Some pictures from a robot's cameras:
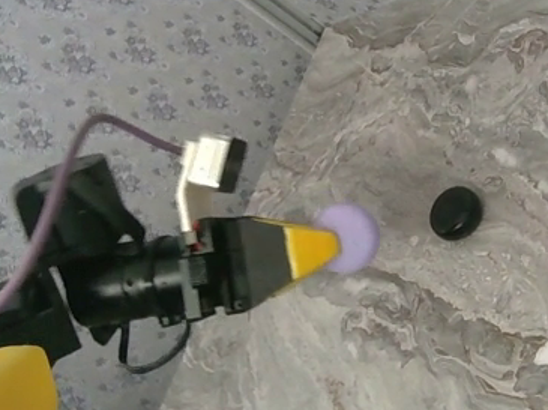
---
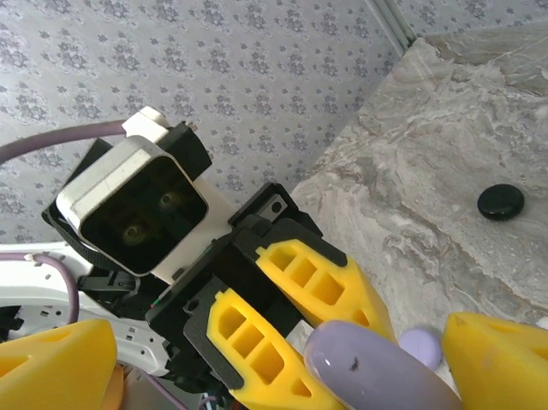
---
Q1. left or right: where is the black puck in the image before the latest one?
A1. Right.

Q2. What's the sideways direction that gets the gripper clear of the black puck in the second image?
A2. Left.

